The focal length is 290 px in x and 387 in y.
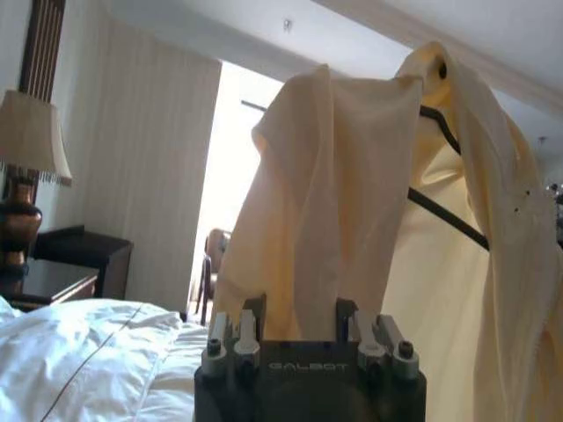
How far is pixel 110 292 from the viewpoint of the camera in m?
2.445

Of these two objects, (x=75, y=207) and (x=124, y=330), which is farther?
(x=75, y=207)

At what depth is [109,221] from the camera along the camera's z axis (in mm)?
2969

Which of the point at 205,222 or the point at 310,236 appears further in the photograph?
the point at 205,222

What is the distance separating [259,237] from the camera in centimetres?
21.8

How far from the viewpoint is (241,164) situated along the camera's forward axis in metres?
4.441

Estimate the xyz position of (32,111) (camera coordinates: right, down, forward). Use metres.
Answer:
(-1.344, -0.410, 1.505)

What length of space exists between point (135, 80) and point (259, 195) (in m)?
3.372

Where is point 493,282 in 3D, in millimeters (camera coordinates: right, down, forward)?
(194, 48, 266)

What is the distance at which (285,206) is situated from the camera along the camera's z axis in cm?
21.7

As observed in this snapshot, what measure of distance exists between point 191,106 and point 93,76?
928mm

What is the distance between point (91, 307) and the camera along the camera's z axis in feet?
3.948

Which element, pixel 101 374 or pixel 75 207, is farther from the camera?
pixel 75 207

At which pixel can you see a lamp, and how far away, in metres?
(32, 140), 1.492 metres

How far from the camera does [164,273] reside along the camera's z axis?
10.163 ft

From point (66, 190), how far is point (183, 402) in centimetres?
237.1

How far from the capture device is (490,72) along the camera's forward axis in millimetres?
2811

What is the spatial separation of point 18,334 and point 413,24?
3104mm
